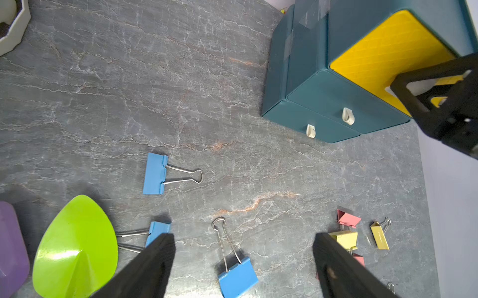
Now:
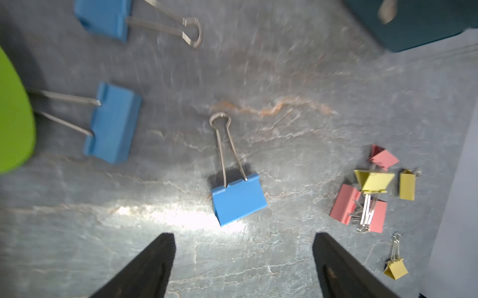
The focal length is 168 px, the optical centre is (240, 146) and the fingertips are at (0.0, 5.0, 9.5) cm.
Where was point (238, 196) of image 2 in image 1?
[236, 277]
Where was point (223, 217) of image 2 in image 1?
[227, 297]
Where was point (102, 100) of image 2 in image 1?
[151, 231]
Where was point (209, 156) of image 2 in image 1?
[214, 250]
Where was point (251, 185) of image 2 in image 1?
[244, 266]
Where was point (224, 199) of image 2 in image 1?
[227, 282]
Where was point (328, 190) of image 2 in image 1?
[309, 255]
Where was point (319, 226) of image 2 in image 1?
[310, 290]
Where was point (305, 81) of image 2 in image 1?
[271, 180]
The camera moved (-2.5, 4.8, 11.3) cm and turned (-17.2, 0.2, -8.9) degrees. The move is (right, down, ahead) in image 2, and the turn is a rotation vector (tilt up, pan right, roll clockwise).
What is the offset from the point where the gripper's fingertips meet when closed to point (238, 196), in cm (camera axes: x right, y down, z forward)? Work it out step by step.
Match in image 1: (236, 277)
Lens distortion: small, but non-square pixels can throw off triangulation
Estimated depth ~ 16.6 cm
Right of the camera ~ -0.3 cm
Down from the camera ~ 4.6 cm
From the fingertips = (right, down, depth) - fingertips = (-0.3, 4.6, 16.6) - (0.0, 5.0, 9.5) = (-0.3, -0.4, 7.1) cm
Between the fingers? no
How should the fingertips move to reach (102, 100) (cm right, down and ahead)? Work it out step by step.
Match in image 1: (151, 231)
Lens distortion: small, but non-square pixels can throw off triangulation
Estimated depth ~ 12.1 cm
Right of the camera ~ -10.0 cm
Down from the camera ~ -3.1 cm
From the fingertips = (right, down, depth) - fingertips = (-10.0, -3.1, 12.1) - (0.0, 5.0, 9.5) = (-10.0, -8.1, 2.6) cm
Between the fingers? no
